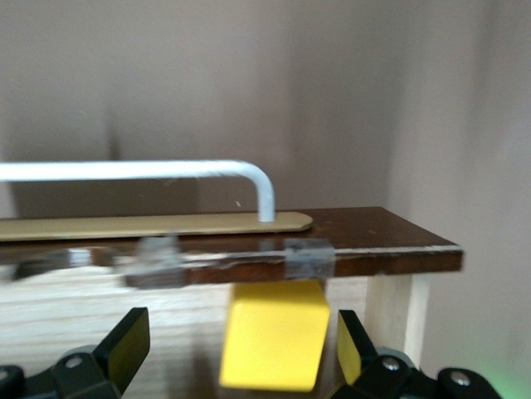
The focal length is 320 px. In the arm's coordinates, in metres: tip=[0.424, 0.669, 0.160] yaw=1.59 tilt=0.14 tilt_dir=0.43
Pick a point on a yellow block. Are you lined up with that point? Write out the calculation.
Yellow block: at (274, 346)
Going straight down, the gripper lands at: (246, 317)
Gap right in the picture ≈ 0.014 m
Gap up in the picture ≈ -0.016 m
Picture right, in the arm's axes = (cos(yaw), sin(yaw)) = (cos(1.59), sin(1.59)) = (-0.019, 1.000)
Picture up, in the arm's axes = (-sin(yaw), cos(yaw)) = (-1.000, -0.019)
Move = gap right · picture right + gap up · picture up = 0.014 · (-0.019, 1.000) + (-0.016) · (-1.000, -0.019) = (0.016, 0.014) m
Goal = tip + move = (0.424, 0.669) + (0.016, 0.014) = (0.440, 0.683) m
Length of the move = √(0.016² + 0.014²) = 0.021 m
Lined up (within 0.02 m)? 0.021 ≥ 0.02, so no
